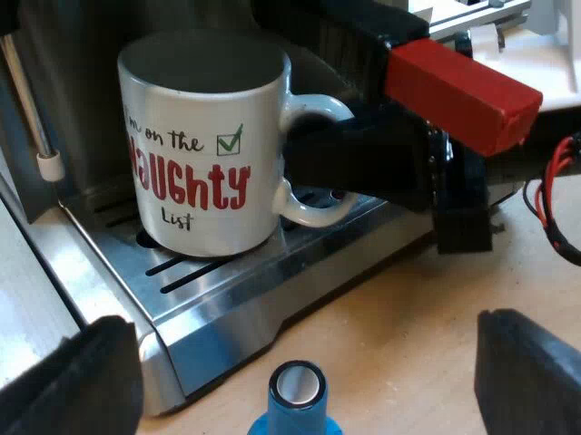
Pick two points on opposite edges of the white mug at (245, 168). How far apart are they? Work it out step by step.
Actual span ≈ 11.1 cm
Endpoints: (226, 33), (256, 244)
Span in pixels = √((256 - 226)² + (244 - 33)²) = 213 px
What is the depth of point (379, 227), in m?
0.334
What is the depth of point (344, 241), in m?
0.321
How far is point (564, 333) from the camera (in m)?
0.339
